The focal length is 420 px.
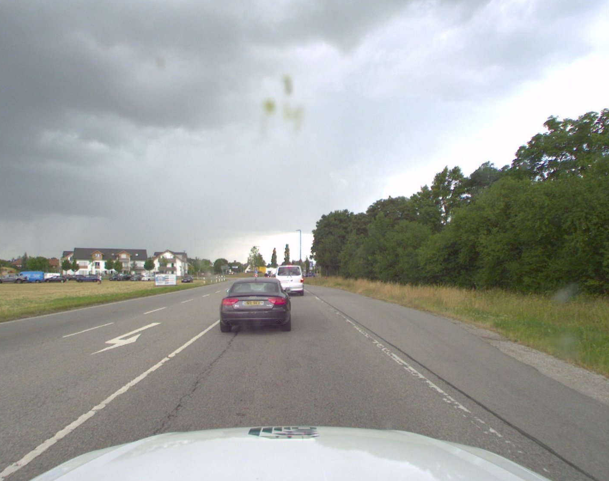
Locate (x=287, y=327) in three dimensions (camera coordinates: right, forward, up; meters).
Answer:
(-0.47, 10.36, -2.18)

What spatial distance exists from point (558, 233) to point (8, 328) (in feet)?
74.4

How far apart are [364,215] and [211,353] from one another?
59479mm

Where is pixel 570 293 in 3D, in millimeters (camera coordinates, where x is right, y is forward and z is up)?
(10698, 17600, -2206)

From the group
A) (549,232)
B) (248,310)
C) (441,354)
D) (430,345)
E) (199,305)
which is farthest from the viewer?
(549,232)

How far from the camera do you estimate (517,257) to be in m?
22.0

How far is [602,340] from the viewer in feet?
28.9

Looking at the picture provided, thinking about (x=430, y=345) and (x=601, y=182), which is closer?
(x=430, y=345)

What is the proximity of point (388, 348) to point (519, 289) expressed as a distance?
52.1ft

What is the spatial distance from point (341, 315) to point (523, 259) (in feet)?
45.1

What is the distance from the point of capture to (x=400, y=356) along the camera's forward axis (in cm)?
734

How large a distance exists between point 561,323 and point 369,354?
328 inches

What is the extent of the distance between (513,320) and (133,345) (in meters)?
11.4

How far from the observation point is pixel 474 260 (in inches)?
1132

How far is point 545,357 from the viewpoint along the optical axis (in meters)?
8.05

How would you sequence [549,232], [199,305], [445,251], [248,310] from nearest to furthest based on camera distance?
[248,310] → [199,305] → [549,232] → [445,251]

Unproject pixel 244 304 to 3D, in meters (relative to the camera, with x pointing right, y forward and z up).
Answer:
(-1.48, 9.79, -1.53)

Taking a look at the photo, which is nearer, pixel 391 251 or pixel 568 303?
pixel 568 303

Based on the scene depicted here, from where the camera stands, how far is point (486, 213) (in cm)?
2276

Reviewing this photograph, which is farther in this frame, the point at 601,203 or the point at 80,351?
the point at 601,203

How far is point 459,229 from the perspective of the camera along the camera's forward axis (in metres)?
26.0

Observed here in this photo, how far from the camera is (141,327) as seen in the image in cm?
1190

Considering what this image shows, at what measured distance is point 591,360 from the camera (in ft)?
24.5
